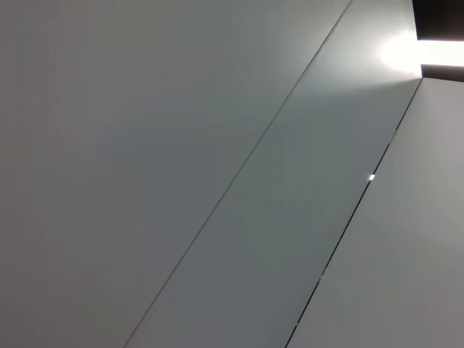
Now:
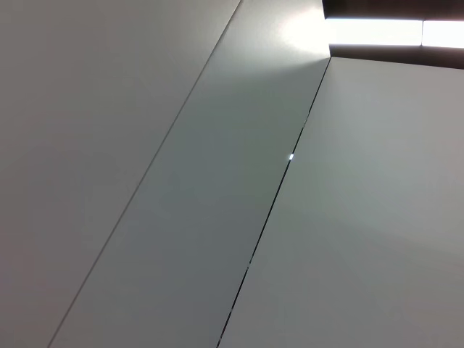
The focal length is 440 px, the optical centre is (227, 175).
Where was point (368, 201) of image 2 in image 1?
[450, 222]
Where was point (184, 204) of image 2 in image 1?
[268, 204]
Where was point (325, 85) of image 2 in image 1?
[414, 105]
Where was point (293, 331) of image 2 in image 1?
[362, 339]
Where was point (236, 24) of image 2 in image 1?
[329, 45]
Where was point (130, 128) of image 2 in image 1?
[229, 132]
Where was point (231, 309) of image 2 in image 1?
[302, 313]
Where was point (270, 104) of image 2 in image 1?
[356, 120]
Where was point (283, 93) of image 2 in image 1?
[370, 110]
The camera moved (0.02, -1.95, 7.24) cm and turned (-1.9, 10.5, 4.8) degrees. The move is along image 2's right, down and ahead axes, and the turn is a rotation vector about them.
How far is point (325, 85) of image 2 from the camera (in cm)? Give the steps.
Same point in image 1: (414, 105)
Lens distortion: small
With the camera's turn undone = (414, 105) rotated by (1.9, -10.5, -4.8) degrees = (319, 83)
Shift in x = 319 - 325 = -6 px, too small to triangulate
Depth ≈ 101.2 cm
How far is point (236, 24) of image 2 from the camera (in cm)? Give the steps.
Same point in image 1: (329, 45)
Lens distortion: small
With the camera's turn undone = (329, 45) rotated by (1.9, -10.5, -4.8) degrees = (236, 27)
Shift in y = 27 - 24 = 3 px, too small to triangulate
Depth ≈ 63.8 cm
